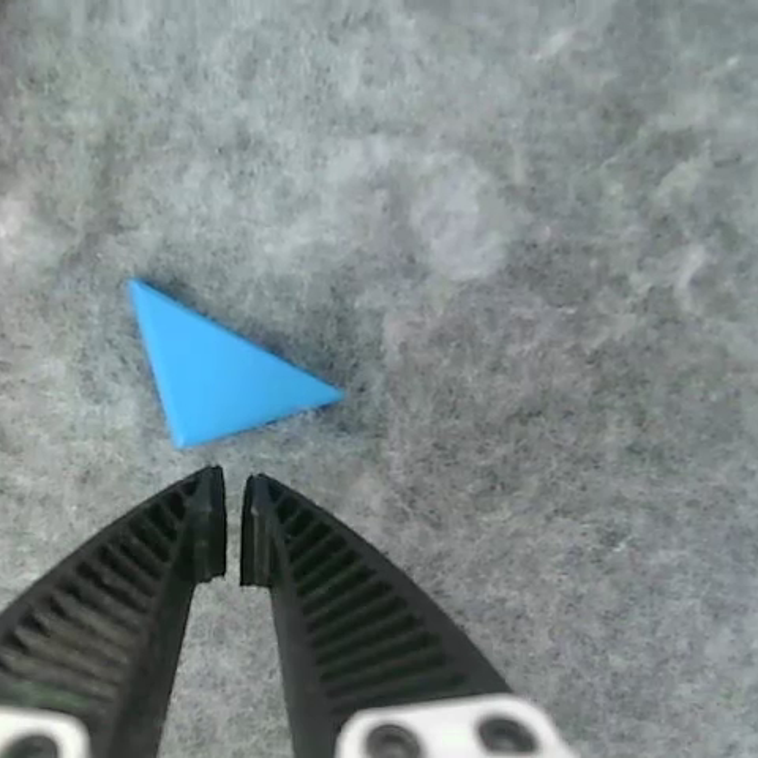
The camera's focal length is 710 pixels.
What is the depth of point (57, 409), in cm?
14.5
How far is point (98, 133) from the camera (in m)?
0.14
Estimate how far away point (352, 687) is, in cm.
8.3
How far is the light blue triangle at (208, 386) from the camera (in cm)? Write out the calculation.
Physical size ~ 2.4 cm
Edge pixels: (176, 446), (237, 335)
Size in pixels = sqrt((237 - 176)**2 + (446 - 335)**2) = 127 px
Depth = focal length * physical size / size in pixels = 710 * 2.4 / 127 = 13.4 cm
